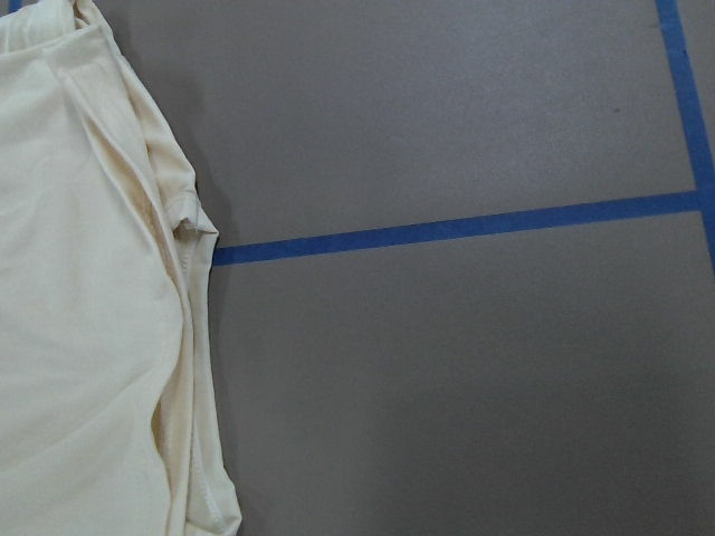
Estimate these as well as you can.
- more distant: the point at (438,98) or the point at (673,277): The point at (438,98).
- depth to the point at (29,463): 27.3 cm.
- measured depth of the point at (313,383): 26.3 cm.
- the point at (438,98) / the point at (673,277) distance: 14.7 cm.
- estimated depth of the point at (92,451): 26.8 cm.
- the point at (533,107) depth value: 26.9 cm.
